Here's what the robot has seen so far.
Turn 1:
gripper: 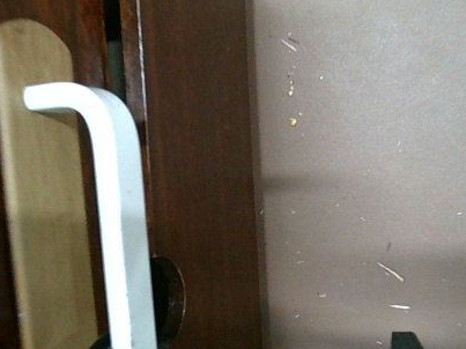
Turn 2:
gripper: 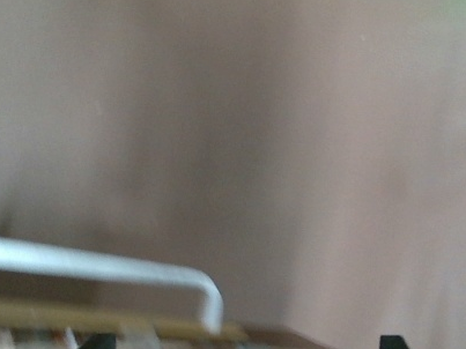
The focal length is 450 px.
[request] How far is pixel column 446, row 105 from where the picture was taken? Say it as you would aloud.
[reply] Fifty-four centimetres.
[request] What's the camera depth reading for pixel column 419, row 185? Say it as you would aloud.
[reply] Fifty-two centimetres.
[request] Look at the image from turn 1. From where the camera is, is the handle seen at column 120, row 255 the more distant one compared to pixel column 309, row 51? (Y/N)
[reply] N.
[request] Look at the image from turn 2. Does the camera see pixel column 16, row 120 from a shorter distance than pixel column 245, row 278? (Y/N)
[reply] Y.
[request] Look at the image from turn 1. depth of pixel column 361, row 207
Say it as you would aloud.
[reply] Twenty-five centimetres.
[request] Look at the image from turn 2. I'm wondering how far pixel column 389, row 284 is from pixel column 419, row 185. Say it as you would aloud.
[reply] Thirteen centimetres.
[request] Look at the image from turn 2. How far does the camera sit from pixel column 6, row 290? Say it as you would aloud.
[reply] Thirty-six centimetres.
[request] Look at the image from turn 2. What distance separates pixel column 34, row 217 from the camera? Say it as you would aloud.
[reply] Thirty-seven centimetres.
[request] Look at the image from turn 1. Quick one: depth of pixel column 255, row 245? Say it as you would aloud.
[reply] Twenty-seven centimetres.
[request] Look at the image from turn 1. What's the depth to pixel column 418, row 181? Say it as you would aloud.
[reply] Twenty-four centimetres.
